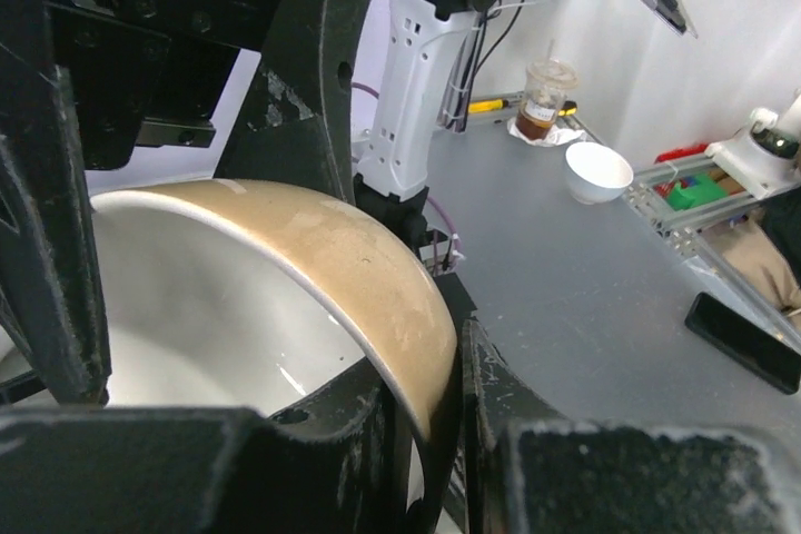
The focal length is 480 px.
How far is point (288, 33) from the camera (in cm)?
13.5
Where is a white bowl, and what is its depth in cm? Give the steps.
Position in the image: (600, 172)
Edges: (565, 173), (632, 173)
Span in the image = 632 - 565 = 67 px
True span: about 11.2 cm
Depth = focal length * true span / span in the image = 480 * 11.2 / 67 = 80.2 cm
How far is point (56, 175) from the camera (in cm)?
10.7
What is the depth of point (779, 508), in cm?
3.0
